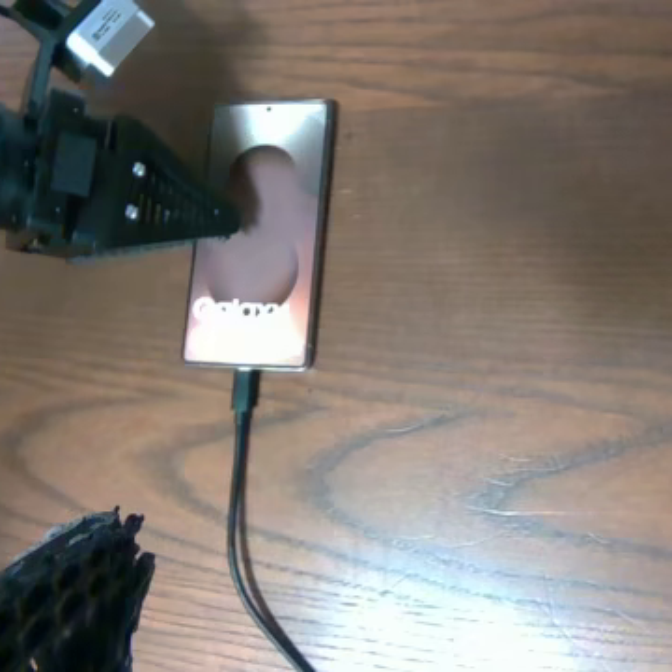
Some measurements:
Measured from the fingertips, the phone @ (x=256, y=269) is 29.1 cm away.
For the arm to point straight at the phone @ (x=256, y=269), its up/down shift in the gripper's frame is 4.4 cm down.
